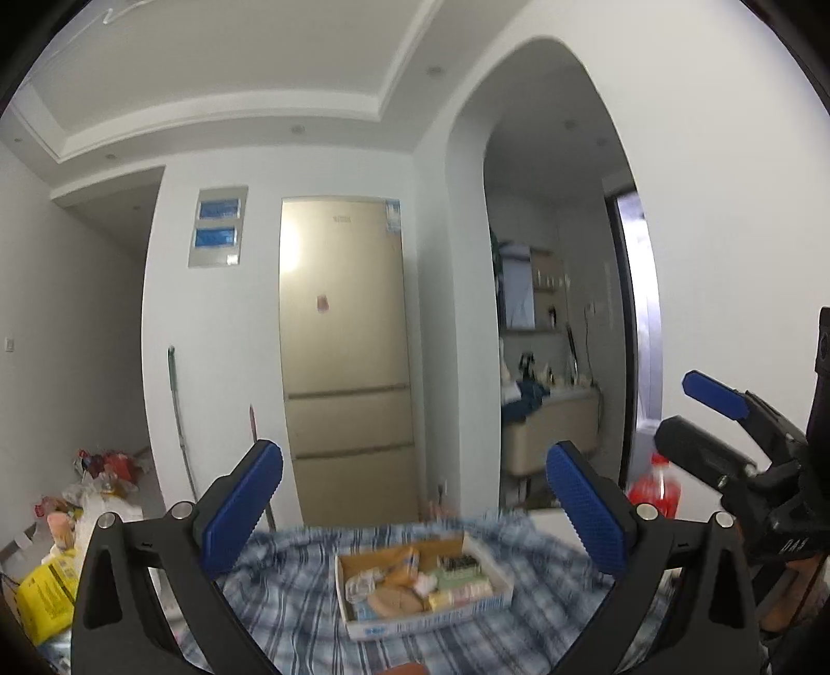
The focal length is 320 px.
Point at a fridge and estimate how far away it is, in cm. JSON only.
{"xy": [344, 354], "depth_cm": 123.4}
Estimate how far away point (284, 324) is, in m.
1.16
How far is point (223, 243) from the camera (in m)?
1.51
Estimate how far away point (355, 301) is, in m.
1.25
